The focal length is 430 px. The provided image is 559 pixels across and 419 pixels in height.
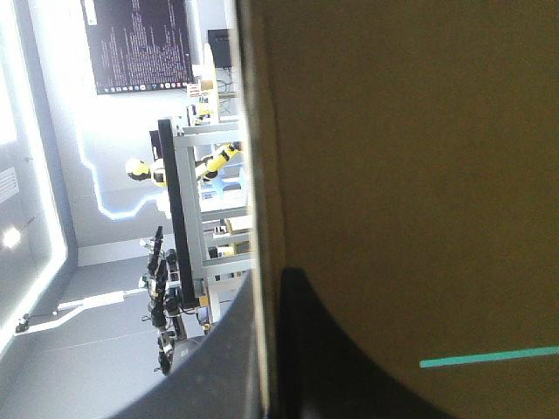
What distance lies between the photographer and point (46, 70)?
4515 mm

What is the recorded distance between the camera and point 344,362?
7.4cm

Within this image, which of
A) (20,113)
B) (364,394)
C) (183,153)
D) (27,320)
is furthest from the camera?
(20,113)

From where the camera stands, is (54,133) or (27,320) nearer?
(27,320)

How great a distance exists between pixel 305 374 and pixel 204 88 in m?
3.759

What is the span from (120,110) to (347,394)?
200.30 inches

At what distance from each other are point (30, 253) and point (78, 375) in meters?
1.380

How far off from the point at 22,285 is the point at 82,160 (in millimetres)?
1448

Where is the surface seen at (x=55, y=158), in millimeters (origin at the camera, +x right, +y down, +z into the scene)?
(-2392, -321, 4730)

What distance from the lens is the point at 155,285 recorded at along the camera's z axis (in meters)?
2.458

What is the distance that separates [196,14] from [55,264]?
3074 millimetres

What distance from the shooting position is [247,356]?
7.5 cm

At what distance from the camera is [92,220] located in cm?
505.6

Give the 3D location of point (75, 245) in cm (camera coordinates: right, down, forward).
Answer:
(-232.8, 67.3, 505.9)

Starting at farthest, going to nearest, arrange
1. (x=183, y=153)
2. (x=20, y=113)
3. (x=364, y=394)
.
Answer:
(x=20, y=113)
(x=183, y=153)
(x=364, y=394)

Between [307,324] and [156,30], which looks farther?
[156,30]

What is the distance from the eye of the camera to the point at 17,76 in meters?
4.207

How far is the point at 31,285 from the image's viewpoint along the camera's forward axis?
429.6cm

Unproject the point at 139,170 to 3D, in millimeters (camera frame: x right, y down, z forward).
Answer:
(-1048, -133, 3325)

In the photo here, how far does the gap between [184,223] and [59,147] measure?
332.6 cm

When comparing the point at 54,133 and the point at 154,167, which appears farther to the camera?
the point at 54,133

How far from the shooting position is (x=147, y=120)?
15.934 feet

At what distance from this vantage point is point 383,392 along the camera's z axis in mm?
65
